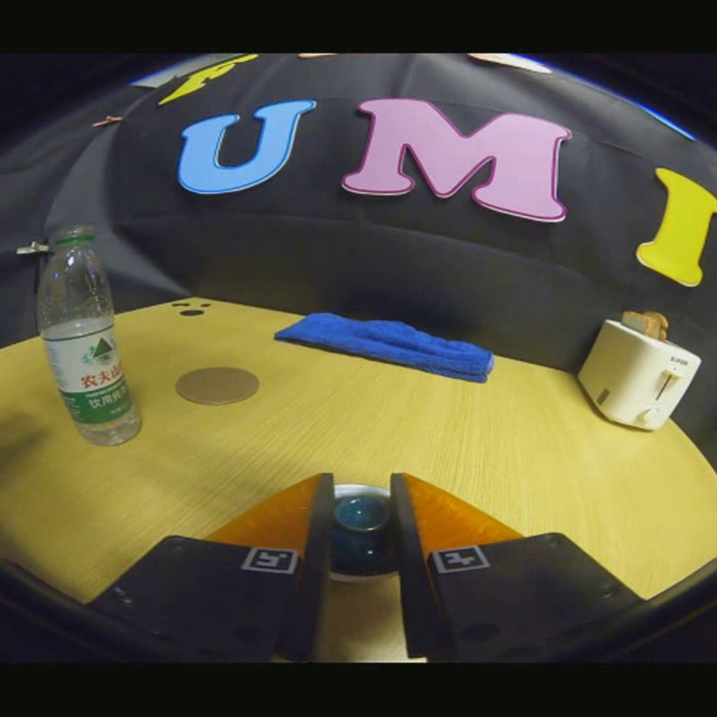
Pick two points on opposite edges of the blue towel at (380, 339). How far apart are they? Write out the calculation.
True size: about 38.7 cm
Endpoints: (298, 322), (492, 364)
Size in the image = sqrt((492 - 298)^2 + (364 - 322)^2) = 198 px
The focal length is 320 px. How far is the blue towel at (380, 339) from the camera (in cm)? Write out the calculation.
Distance from the camera = focal length * true size / size in the image = 320 * 38.7 / 198 = 62.5 cm
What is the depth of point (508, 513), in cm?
23.5
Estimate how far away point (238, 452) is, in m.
0.278
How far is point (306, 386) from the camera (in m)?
0.421
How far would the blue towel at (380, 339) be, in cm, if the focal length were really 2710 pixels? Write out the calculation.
Distance from the camera = focal length * true size / size in the image = 2710 * 38.7 / 198 = 529.7 cm
